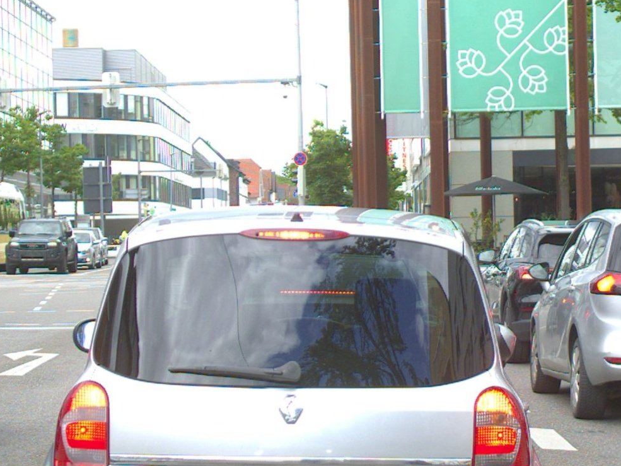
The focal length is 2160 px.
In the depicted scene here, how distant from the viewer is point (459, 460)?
6.70 metres

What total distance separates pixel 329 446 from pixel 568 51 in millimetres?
58802

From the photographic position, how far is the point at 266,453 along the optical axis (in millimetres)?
6685

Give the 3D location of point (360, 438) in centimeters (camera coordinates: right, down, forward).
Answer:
(15, 64, 671)

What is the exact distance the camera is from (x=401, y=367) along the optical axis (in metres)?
6.87

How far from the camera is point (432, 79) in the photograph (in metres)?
64.8

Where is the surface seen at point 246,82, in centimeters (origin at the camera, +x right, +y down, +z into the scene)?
(-194, -451, 6532)

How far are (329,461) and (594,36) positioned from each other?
194 feet

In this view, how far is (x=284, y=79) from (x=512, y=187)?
12553mm

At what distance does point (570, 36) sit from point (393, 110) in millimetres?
5755

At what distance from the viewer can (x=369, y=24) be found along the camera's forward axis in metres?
78.7

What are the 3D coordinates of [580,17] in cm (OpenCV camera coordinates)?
(812, -643, 6473)

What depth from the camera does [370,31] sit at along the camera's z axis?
258 ft

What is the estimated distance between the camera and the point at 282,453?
6695 millimetres

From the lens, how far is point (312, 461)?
22.5ft

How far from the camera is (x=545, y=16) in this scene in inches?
2550

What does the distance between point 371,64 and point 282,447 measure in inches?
2841
